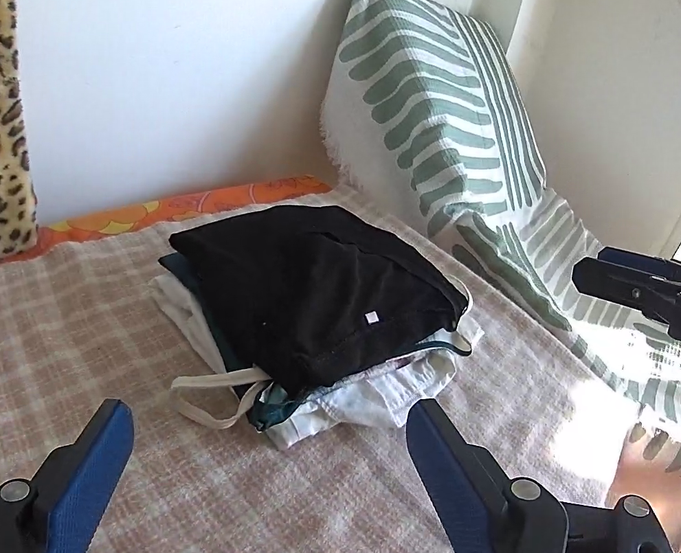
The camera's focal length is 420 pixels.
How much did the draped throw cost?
I can't tell its price from the photo.
Camera distance of the green-striped pillow at (430, 110)? Measure in centimetres. Return JSON.
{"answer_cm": 66.0}
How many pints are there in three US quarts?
Three US quarts equal six US pints.
For this photo, is the surface at (547, 167) or the folded black garment at (320, 288) closer to the camera? Return JSON.
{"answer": "folded black garment at (320, 288)"}
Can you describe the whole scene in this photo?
A small pile of folded cloth items rests on a checked blanket, near a pale wall. A patterned throw is draped to one side, and some furry animal-print fabric shows at the opposite edge. Dark gripper parts come into view at the front and on one side.
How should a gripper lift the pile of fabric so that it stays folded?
Support it from underneath and keep it level.
